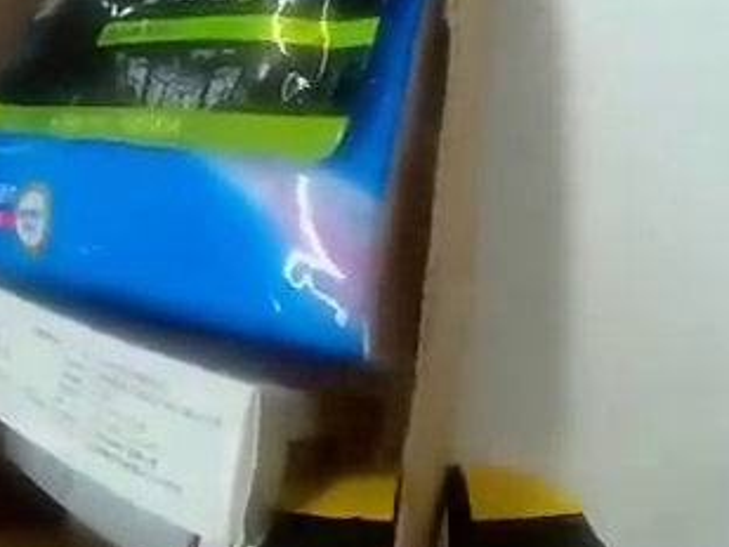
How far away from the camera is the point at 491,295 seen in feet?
0.415

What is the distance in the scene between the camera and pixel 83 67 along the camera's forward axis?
4.15 inches

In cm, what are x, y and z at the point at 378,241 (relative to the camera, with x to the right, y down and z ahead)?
(0.2, -0.5, 8.5)

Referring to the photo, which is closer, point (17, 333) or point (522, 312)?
point (17, 333)

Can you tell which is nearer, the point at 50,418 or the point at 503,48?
the point at 50,418

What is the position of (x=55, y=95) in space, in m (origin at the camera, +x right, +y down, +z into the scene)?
(-0.082, -0.045, 0.106)

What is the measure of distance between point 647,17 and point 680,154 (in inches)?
2.11

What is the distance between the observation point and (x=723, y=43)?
12.3 centimetres

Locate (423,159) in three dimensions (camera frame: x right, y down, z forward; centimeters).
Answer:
(1.2, -2.3, 9.6)

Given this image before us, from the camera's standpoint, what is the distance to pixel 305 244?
0.282 feet

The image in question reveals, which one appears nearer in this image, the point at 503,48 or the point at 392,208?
the point at 392,208

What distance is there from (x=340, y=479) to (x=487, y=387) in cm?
4.6

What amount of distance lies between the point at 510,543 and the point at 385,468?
0.117ft

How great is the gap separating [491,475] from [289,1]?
0.364 feet

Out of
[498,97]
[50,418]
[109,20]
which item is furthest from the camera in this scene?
[498,97]

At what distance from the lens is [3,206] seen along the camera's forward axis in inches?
4.19

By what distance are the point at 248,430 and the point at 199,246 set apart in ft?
0.117

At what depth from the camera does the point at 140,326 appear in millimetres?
93

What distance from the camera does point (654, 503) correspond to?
0.104 meters

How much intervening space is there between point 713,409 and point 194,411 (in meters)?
0.123

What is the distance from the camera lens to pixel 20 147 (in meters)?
0.107

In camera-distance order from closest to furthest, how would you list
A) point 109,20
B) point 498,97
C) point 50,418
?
point 50,418
point 109,20
point 498,97

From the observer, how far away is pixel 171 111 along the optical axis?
0.095 m
